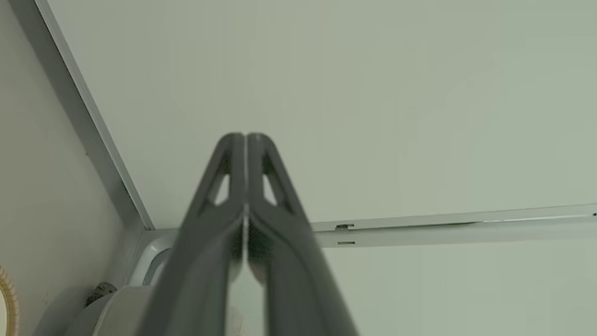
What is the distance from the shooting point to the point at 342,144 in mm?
792

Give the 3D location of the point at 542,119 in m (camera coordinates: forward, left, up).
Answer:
(0.744, -0.374, 0.078)

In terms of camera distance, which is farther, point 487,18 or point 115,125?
point 115,125

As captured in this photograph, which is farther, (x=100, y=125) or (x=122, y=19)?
(x=100, y=125)

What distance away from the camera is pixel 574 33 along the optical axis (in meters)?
0.645

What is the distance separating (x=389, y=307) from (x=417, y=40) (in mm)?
657

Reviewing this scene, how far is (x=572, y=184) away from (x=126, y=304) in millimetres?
767

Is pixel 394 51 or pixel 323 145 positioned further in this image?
pixel 323 145

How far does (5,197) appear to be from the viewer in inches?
24.37

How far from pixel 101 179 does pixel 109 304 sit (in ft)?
0.949

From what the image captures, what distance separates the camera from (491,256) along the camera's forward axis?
3.159 ft

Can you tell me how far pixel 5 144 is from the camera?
622mm

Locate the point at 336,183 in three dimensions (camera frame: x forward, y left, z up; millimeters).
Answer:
(855, -70, -27)

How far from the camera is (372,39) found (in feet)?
2.162

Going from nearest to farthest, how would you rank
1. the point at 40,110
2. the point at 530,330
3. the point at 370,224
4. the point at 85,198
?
the point at 40,110, the point at 85,198, the point at 370,224, the point at 530,330

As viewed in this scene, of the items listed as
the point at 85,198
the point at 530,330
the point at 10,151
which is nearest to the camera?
the point at 10,151

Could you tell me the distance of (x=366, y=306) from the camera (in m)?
1.088

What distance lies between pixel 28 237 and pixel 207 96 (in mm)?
362

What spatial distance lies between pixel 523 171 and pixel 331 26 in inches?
16.80

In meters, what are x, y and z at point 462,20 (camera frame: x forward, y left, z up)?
(0.637, -0.224, 0.203)

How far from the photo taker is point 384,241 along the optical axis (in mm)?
956

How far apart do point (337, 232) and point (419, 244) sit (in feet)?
0.520

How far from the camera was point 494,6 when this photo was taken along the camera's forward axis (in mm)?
622
